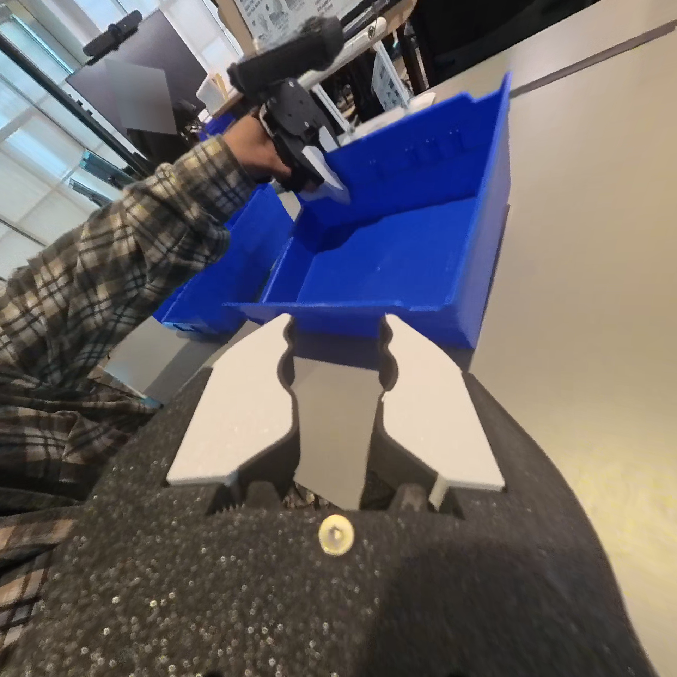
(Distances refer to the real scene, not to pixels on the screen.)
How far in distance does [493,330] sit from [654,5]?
0.49m

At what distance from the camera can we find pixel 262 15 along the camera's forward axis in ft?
1.57

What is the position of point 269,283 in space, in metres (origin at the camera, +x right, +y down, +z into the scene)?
(-0.097, -0.077, 0.398)

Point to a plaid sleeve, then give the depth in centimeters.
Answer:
(128,256), 34.8 centimeters

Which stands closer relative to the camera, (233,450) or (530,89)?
(233,450)

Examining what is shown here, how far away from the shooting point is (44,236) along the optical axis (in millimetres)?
3863

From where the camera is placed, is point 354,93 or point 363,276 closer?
point 363,276

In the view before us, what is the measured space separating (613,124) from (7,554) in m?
0.70

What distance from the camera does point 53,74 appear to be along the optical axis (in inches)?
151.10

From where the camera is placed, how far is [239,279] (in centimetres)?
49.6

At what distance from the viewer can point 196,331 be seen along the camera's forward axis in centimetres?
54.3

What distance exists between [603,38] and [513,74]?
4.14 inches

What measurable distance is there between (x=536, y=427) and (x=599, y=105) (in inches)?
14.81

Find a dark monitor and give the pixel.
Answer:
(146,73)

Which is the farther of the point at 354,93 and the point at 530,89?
the point at 354,93

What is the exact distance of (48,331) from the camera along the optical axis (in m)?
0.34

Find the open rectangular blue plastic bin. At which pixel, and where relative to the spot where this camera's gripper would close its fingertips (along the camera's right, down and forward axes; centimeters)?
[384, 263], offset (5.8, -8.5, 21.5)

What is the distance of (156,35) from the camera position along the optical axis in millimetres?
3574

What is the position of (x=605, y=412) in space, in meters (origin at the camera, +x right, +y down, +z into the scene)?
(0.171, 0.047, 0.182)

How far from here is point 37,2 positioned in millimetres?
3432
